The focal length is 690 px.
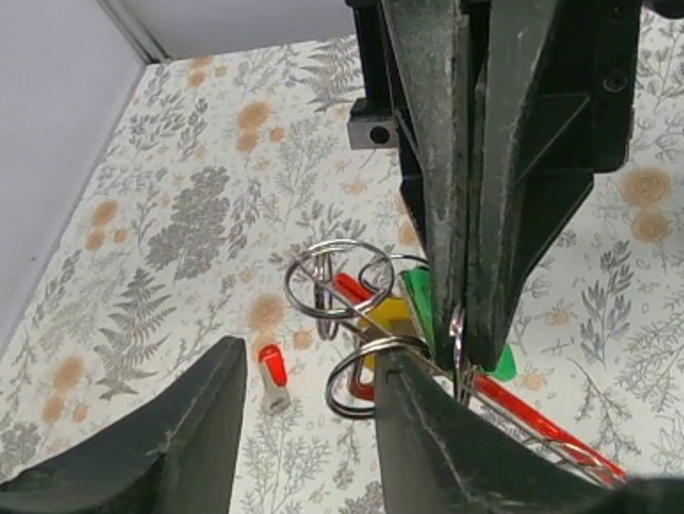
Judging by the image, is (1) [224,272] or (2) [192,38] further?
(2) [192,38]

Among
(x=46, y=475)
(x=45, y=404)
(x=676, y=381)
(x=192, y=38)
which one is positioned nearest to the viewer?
(x=46, y=475)

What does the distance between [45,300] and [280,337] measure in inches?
13.20

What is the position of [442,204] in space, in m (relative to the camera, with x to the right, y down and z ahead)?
(0.020, -0.010, 0.138)

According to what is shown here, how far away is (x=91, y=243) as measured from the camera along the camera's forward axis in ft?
2.70

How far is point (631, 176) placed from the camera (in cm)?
59.4

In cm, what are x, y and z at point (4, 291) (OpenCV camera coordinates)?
(-40.6, 4.2, 81.1)

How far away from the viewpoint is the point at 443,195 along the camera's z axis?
0.14m

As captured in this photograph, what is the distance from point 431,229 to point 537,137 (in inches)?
1.57

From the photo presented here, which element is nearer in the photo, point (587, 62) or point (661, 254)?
point (587, 62)

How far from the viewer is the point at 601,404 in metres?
0.50

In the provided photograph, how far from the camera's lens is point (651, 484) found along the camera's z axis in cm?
3.6

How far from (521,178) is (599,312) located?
1.419 feet

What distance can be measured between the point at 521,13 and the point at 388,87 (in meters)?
0.06

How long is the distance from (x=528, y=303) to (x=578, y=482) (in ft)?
1.67

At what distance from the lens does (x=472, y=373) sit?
13.9 cm

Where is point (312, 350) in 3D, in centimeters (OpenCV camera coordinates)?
(-2.7, 8.4, 62.3)

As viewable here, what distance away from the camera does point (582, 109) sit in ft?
0.56

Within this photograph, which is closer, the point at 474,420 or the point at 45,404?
the point at 474,420

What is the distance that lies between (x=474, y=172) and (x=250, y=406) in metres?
0.51

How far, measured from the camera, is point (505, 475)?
7.8 centimetres

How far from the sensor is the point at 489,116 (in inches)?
5.41

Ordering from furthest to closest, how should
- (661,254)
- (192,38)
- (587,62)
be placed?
(192,38), (661,254), (587,62)
